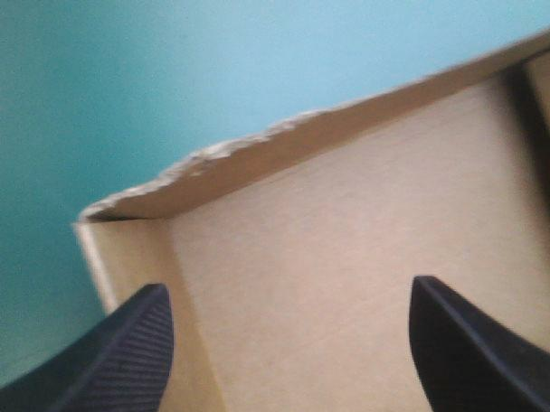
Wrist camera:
The fingertips would draw even with the cut brown cardboard box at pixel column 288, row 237 after a forward move of 5.1in.
